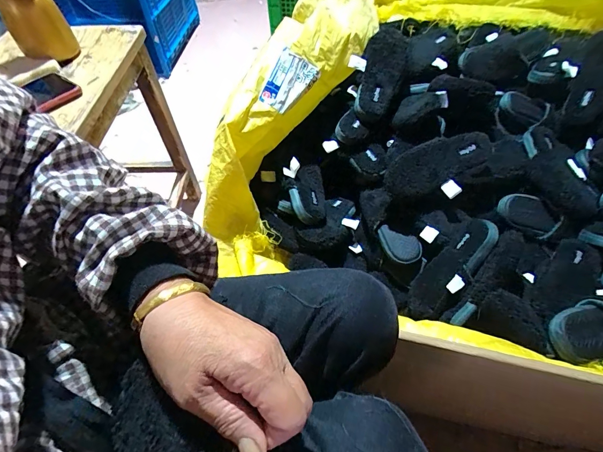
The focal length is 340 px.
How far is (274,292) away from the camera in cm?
31.6

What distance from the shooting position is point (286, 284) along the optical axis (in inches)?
12.63

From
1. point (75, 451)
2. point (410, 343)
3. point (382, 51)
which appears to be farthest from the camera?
point (382, 51)

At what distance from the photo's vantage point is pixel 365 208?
77.3cm

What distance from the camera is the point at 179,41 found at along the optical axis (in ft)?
5.133

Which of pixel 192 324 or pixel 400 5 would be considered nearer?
pixel 192 324

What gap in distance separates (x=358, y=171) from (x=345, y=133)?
9.5 centimetres

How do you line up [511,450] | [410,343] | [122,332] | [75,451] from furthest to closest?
[511,450] → [410,343] → [122,332] → [75,451]

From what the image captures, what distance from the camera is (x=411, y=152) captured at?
0.697 metres

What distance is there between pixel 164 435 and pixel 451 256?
56.5 cm

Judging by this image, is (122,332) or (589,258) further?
(589,258)

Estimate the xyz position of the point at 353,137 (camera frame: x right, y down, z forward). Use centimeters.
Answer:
(12.2, -20.7, 79.1)

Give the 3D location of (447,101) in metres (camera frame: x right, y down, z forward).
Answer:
(0.349, -0.298, 0.808)

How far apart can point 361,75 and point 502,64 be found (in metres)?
0.372

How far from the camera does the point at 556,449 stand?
1.885 feet

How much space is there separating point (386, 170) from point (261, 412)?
0.621m

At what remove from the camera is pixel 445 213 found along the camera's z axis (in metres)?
0.676

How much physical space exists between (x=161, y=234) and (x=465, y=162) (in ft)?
2.095

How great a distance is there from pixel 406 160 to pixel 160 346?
617 mm

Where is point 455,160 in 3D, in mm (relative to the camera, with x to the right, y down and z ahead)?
(311, -133, 681)

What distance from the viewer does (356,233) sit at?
0.773 m

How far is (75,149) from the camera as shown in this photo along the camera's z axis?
268 millimetres

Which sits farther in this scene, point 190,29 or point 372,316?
point 190,29
